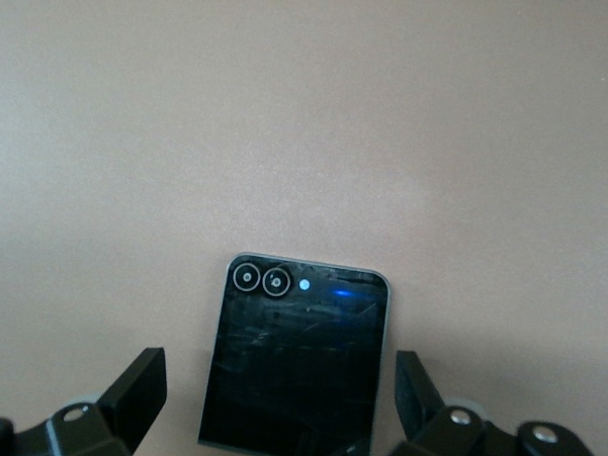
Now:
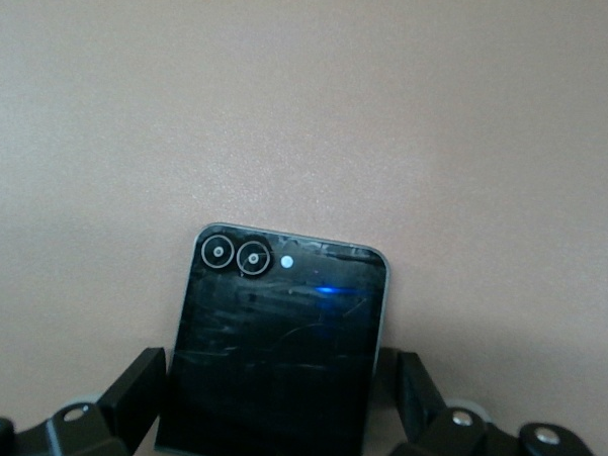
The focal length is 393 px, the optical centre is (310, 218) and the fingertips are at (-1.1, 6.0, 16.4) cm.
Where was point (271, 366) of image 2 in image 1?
[292, 373]
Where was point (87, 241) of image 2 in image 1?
[130, 266]
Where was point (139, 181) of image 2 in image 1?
[175, 216]
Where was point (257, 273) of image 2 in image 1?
[280, 294]
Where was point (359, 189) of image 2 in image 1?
[364, 220]
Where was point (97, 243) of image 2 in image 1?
[140, 268]
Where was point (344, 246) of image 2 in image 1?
[352, 270]
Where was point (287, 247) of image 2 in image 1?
[305, 272]
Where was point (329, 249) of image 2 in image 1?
[339, 273]
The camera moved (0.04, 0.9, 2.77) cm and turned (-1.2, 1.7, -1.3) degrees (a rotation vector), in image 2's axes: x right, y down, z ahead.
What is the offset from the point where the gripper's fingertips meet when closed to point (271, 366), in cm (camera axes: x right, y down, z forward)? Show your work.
Match in image 1: (292, 373)
Lens distortion: small
With the camera's turn undone = (292, 373) rotated by (1.2, -1.7, 1.3) degrees = (277, 363)
Shift in x = 277 - 271 = 6 px, too small to triangulate
Depth by eye ≈ 13.9 cm
Right of the camera = (x - centre x) · depth / focal length = (271 - 310) · 13.9 / 393 = -1.4 cm
Down from the camera = (y - centre y) · depth / focal length = (366 - 218) · 13.9 / 393 = 5.2 cm
Offset = (right, down, depth) - fingertips = (-1.4, 5.2, 13.9) - (-1.1, 6.0, 16.4) = (-0.3, -0.8, -2.5) cm
Between the fingers? yes
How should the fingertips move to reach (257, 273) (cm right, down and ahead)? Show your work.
Match in image 1: (280, 294)
Lens distortion: small
With the camera's turn undone = (280, 294) rotated by (1.2, -1.7, 1.3) degrees = (267, 285)
Shift in y = 285 - 273 = 12 px
Pixels from centre = 285 - 218 = 67 px
Depth = (focal length · move down - pixels from centre · move ahead) / shift = (393 · 0.9 - 67 · 2.77) / 12 = (353.7 - 185.59) / 12 = 168.11 / 12 = 14.0 cm
Right of the camera = (x - centre x) · depth / focal length = (257 - 310) · 14.0 / 393 = -1.9 cm
Down from the camera = (y - centre y) · depth / focal length = (273 - 218) · 14.0 / 393 = 2.0 cm
Offset = (right, down, depth) - fingertips = (-1.9, 2.0, 14.0) - (-1.1, 6.0, 16.4) = (-0.8, -4.0, -2.4) cm
Between the fingers? no
